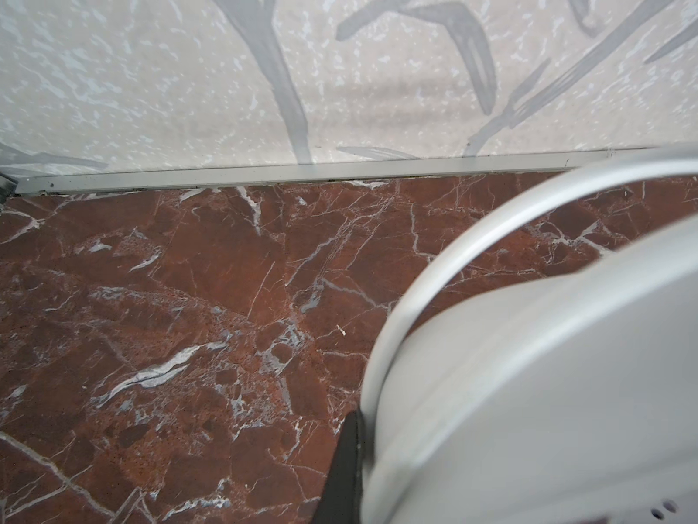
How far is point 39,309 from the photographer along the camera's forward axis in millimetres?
326

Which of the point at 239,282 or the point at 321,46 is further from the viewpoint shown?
the point at 239,282

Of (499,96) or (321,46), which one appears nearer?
(321,46)

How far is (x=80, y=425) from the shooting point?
0.28 metres

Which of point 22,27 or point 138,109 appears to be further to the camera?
point 138,109

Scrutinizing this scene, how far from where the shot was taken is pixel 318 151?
0.36 m

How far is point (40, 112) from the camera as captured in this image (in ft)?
1.03

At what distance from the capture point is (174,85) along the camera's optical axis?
284 mm

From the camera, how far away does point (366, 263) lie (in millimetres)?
307

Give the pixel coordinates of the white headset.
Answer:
(584,363)

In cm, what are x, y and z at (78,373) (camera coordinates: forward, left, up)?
(30.0, 25.9, -10.0)

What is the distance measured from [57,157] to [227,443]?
37.6 cm

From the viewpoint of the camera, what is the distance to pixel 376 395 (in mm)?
86

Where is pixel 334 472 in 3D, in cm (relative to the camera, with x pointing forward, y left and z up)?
(7.2, 0.3, -4.8)

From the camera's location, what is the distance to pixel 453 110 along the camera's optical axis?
0.992ft

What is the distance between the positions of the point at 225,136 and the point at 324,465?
32.9 cm

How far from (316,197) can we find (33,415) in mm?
329

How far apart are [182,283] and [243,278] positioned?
0.214 feet
